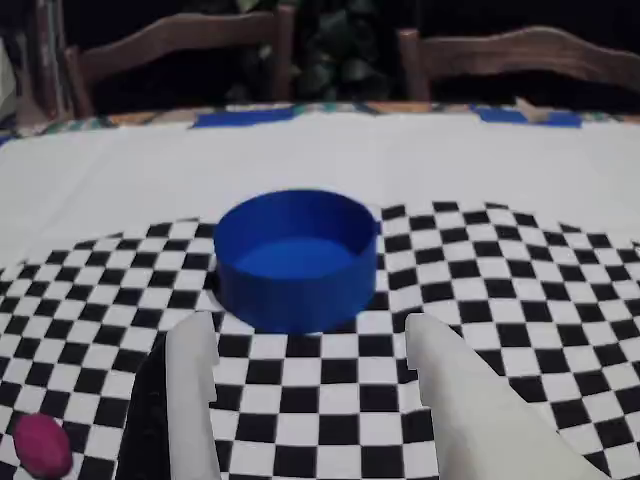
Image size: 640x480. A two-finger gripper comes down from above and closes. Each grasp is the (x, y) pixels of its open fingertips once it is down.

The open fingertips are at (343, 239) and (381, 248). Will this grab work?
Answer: No

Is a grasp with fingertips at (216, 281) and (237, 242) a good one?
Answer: No

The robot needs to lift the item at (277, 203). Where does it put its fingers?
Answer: [[209, 268], [243, 262]]

